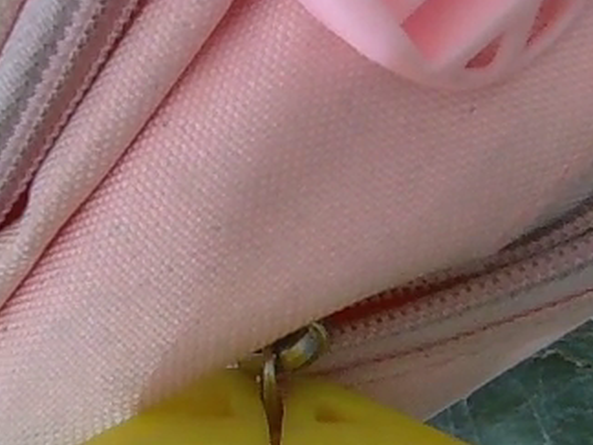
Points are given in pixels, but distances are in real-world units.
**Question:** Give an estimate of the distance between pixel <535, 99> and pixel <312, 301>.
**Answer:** 3.3cm.

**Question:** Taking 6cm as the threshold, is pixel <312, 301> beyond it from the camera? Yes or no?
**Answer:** Yes.

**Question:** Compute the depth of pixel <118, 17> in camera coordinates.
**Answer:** 6.8cm.

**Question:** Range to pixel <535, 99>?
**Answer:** 7.6cm.

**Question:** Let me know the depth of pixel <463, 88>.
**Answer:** 6.9cm.

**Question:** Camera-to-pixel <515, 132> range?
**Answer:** 7.7cm.

